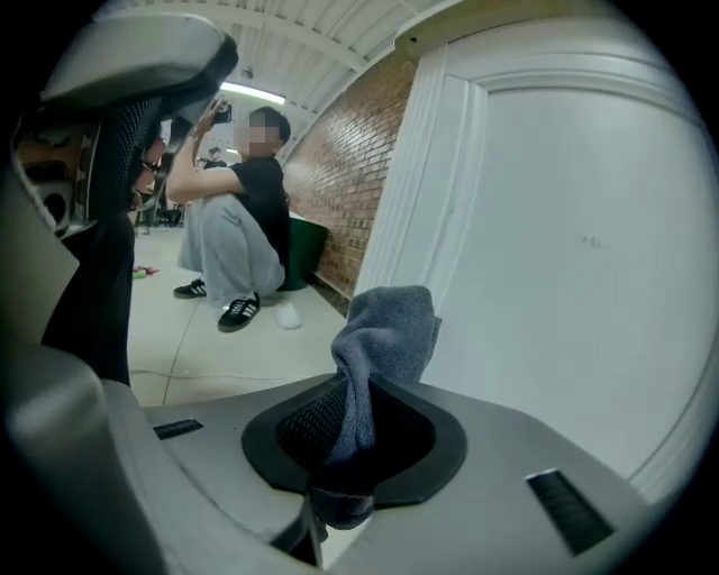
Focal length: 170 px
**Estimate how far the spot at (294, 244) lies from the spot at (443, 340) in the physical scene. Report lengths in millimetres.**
1134

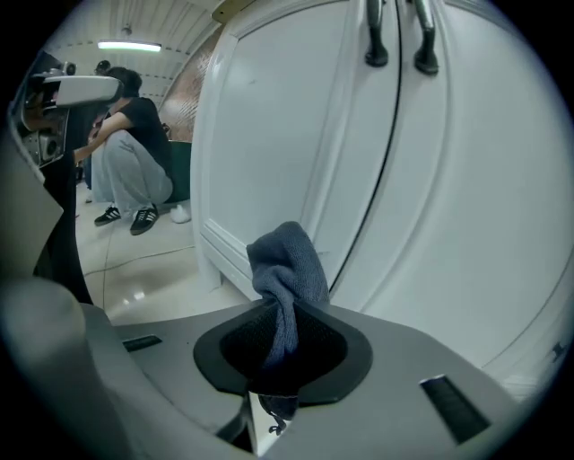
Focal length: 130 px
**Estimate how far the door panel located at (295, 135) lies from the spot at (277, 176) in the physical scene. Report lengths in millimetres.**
42

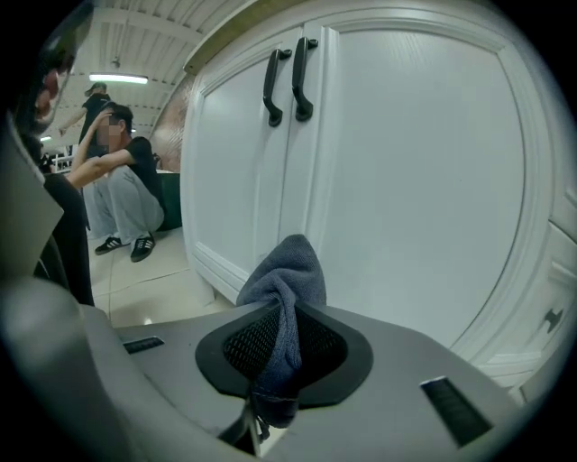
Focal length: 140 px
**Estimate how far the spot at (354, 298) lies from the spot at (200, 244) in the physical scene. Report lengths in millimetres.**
335

